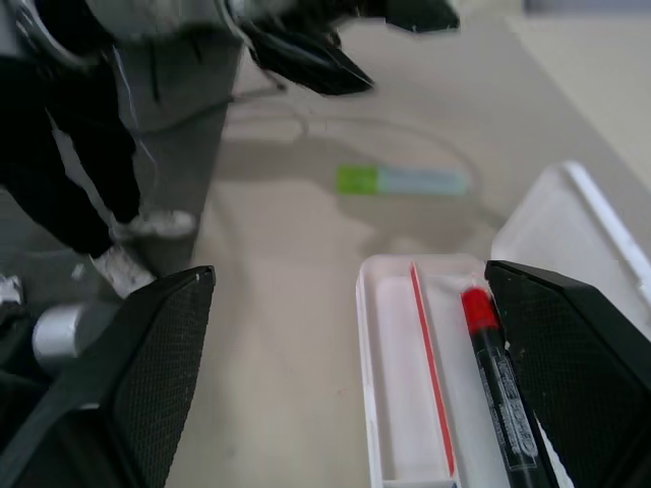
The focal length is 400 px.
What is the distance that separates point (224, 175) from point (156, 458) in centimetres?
31.7

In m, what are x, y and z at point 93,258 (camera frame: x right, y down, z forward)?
(-0.625, 0.045, 1.088)

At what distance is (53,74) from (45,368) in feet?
0.85

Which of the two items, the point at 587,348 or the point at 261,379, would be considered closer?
the point at 587,348

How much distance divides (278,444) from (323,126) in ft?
0.98

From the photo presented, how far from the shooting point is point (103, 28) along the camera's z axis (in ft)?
0.89

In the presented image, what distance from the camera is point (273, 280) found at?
28.4 centimetres

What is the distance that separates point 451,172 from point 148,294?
1.077 ft

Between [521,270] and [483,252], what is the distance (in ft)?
0.74

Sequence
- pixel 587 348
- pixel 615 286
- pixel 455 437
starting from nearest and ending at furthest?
pixel 587 348 < pixel 615 286 < pixel 455 437

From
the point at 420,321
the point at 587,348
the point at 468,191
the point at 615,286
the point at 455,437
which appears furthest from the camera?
the point at 468,191

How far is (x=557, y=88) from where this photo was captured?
470 mm

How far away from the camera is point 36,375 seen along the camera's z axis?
36.4cm

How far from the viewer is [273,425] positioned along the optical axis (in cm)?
22.0

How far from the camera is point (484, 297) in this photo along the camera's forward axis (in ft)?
0.83

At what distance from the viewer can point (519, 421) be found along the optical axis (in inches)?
7.94

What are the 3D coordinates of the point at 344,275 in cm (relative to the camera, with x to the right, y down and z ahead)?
(1.7, 2.3, 28.6)

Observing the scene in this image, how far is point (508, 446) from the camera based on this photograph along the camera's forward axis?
0.649ft

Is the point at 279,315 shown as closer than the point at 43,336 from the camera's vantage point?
Yes

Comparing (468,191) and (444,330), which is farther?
(468,191)

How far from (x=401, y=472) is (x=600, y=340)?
0.17 m

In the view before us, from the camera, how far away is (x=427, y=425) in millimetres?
216

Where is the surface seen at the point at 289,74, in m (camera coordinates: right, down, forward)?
(-0.019, -0.102, 0.242)
